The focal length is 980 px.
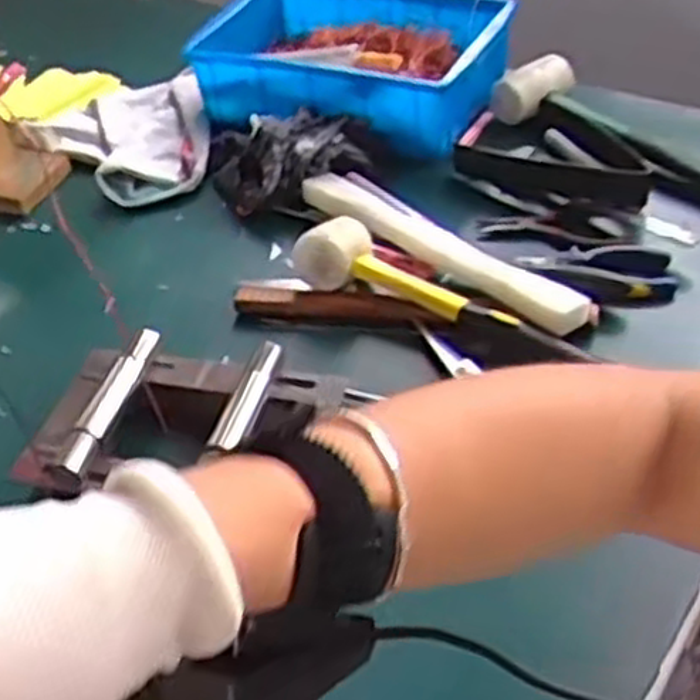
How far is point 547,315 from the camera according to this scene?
28.39 inches

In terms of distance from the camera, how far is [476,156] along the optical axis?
92.3 centimetres

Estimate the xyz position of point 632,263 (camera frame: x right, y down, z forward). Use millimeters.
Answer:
(232, -71, 798)

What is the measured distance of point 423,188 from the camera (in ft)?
3.02

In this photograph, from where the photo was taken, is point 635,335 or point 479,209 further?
point 479,209

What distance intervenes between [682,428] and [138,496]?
206 mm

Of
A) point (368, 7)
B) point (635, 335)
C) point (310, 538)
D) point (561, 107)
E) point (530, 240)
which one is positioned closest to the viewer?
point (310, 538)

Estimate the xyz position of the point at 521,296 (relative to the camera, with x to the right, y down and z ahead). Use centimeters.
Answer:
(13.0, -4.1, 73.9)

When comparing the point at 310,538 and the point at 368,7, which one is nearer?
the point at 310,538

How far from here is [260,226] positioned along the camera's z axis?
912 mm

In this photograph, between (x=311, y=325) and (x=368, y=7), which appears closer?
(x=311, y=325)

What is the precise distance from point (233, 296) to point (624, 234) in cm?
33.9

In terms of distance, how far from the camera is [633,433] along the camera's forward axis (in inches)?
13.85

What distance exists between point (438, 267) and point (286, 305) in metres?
0.13

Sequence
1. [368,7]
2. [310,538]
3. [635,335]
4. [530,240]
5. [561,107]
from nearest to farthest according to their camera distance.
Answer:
[310,538], [635,335], [530,240], [561,107], [368,7]

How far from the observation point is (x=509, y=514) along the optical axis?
31.9 cm

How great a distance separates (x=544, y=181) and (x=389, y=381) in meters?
0.25

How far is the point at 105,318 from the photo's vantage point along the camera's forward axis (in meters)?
0.84

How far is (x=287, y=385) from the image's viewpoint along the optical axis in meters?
0.69

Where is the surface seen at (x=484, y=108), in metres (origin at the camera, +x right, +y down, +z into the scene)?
(0.138, -0.247, 1.000)

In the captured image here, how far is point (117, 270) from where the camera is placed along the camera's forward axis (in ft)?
2.80

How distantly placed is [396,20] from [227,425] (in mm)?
599

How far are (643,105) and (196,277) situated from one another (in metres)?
0.52
